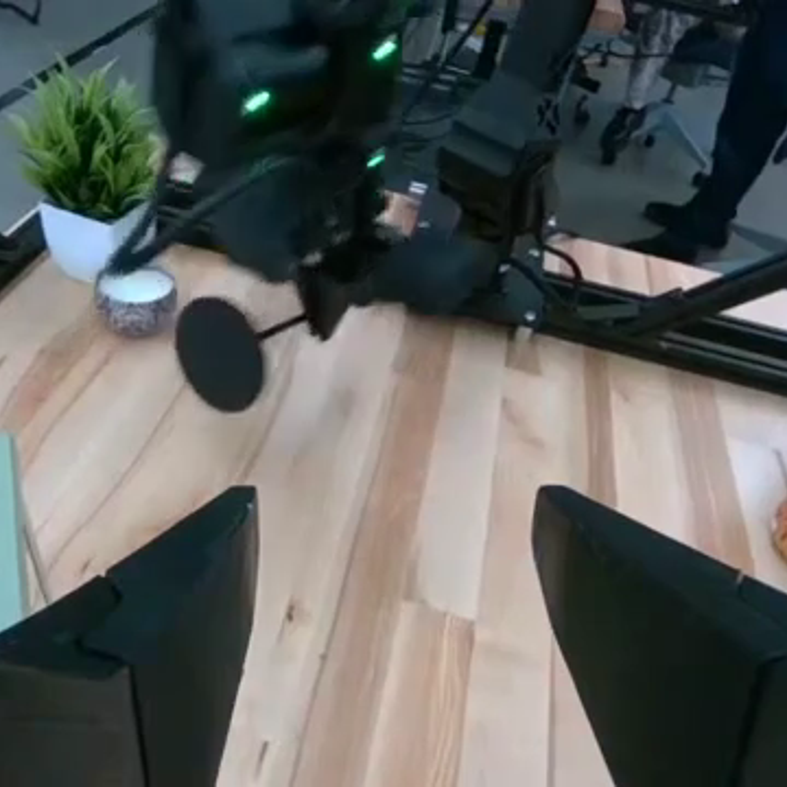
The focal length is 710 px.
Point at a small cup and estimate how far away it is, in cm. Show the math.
Location: (136, 296)
Endpoints: (99, 309), (177, 298)
Apparent size = √((177 − 99)² + (309 − 298)²) = 79 px
True size ≈ 6.1 cm
Distance from the camera = focal length × true size / apparent size = 710 × 6.1 / 79 = 54.8 cm
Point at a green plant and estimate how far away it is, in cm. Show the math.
Location: (86, 138)
Endpoints: (40, 189), (137, 101)
Apparent size = √((137 − 40)² + (189 − 101)²) = 131 px
True size ≈ 9.8 cm
Distance from the camera = focal length × true size / apparent size = 710 × 9.8 / 131 = 53.1 cm
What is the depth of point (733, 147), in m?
1.990
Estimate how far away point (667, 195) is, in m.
2.673
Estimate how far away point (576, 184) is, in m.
2.676
